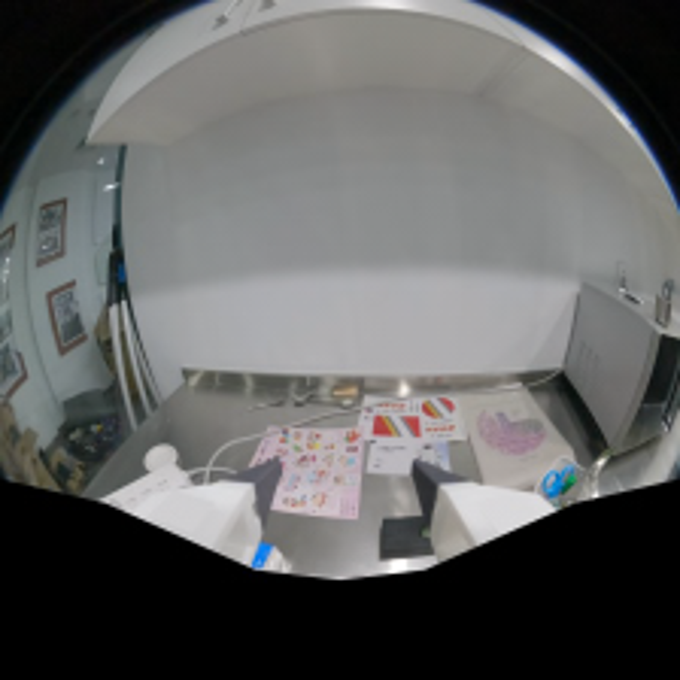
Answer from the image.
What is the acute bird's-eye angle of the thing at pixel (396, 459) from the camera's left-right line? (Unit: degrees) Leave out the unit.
4
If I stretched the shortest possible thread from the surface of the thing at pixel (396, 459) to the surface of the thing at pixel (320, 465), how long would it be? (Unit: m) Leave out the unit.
0.011
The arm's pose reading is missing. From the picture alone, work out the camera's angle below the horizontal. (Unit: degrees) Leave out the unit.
23
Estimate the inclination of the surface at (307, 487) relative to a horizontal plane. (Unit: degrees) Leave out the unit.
0
